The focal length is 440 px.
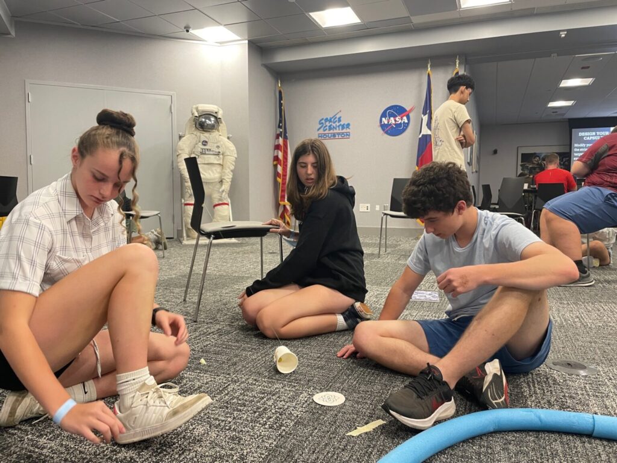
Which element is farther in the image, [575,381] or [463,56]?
[463,56]

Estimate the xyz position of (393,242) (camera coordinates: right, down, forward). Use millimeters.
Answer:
(1048, 130, 5457)

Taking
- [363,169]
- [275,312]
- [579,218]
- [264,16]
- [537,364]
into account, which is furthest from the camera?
[363,169]

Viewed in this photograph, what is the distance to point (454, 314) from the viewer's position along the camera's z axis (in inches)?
57.2

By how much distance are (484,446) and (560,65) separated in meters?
7.29

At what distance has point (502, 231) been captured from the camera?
1.28 metres

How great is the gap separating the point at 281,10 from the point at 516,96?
599 centimetres

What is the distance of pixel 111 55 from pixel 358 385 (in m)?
5.60

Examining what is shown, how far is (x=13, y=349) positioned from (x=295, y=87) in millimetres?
6329

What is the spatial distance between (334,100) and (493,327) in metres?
5.71

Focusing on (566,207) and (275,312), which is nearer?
(275,312)

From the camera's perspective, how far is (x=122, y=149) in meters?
1.04

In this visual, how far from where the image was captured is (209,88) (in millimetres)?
6121

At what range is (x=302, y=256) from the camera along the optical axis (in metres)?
1.88

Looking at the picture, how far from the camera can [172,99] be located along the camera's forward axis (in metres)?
5.91

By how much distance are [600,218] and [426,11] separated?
122 inches

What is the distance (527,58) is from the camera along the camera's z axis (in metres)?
5.81

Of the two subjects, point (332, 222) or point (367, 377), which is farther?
point (332, 222)

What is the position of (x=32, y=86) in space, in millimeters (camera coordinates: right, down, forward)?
(-3201, -1682, 5152)

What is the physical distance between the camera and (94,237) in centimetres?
115

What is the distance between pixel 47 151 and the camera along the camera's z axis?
209 inches

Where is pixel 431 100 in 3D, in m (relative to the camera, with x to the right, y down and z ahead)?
(1.62, -1.72, 5.82)

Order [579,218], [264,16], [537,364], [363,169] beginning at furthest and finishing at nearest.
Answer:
[363,169] > [264,16] > [579,218] > [537,364]
